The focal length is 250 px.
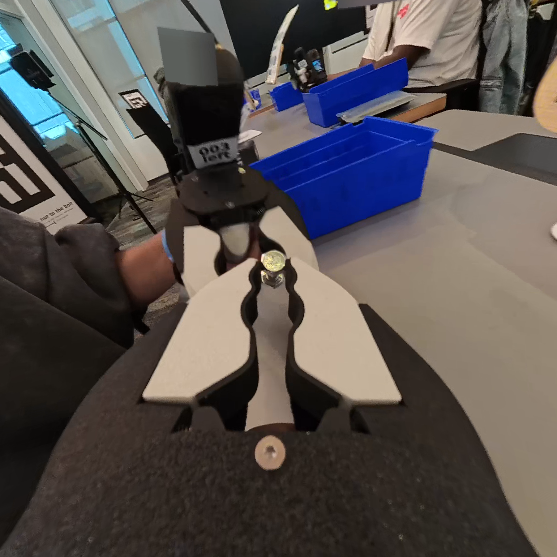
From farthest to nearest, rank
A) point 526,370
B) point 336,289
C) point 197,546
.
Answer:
point 526,370
point 336,289
point 197,546

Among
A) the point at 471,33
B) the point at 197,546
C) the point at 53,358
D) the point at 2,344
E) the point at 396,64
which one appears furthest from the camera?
the point at 471,33

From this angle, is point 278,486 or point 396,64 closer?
point 278,486

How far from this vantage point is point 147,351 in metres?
0.07

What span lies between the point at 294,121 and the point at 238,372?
4.147ft

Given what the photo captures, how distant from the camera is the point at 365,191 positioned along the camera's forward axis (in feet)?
1.28

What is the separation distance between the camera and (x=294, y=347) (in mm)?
77

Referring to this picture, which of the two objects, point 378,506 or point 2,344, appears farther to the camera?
point 2,344

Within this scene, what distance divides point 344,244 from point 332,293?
315mm

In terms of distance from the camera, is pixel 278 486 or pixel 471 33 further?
pixel 471 33

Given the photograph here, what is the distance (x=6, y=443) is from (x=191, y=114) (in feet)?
1.08

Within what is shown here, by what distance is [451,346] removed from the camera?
0.24 meters

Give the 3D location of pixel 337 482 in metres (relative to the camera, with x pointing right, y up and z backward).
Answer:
(0.011, -0.037, -0.045)

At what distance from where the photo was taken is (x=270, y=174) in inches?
20.96

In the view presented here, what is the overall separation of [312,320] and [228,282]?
4.0 centimetres

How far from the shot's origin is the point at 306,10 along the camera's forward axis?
2.90m

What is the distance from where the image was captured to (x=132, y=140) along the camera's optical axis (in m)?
4.34

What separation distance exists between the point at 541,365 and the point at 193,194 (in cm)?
31.2

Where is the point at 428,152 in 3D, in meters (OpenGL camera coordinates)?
(0.218, 0.184, -0.369)

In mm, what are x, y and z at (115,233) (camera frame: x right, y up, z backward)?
(-2162, 603, -3264)

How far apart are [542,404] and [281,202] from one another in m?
0.25

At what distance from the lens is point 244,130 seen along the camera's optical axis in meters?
1.34

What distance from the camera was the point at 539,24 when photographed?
92.8 centimetres
